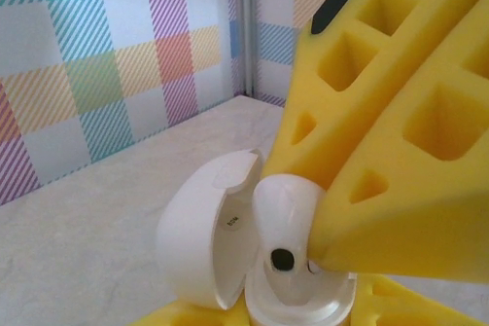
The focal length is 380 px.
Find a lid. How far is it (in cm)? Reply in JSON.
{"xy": [208, 238], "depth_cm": 6.1}
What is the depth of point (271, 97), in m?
0.978
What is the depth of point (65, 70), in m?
0.583
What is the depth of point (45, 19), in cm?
54.1
